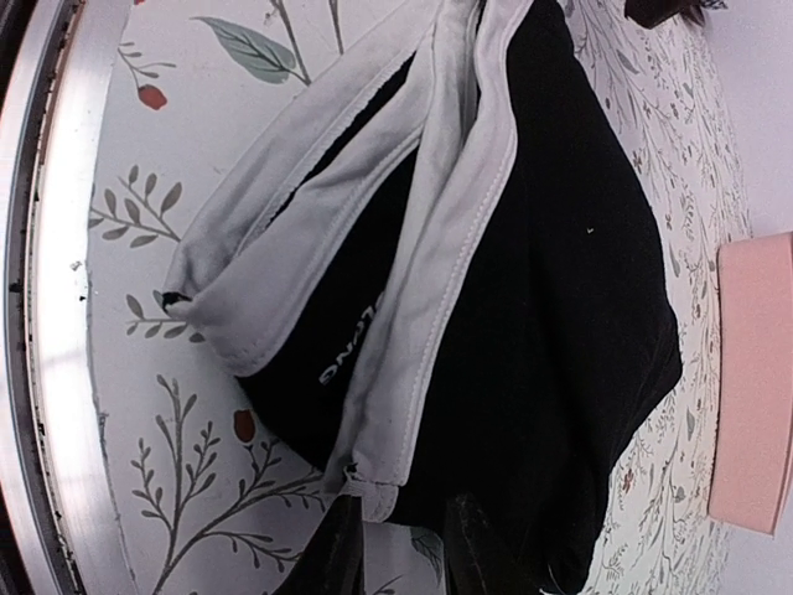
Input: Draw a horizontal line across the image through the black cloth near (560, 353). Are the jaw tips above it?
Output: No
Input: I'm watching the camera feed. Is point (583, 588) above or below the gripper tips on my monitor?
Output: Below
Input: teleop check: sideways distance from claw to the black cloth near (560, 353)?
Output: Right 2.2 inches
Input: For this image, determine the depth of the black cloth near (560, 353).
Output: 5.5 inches
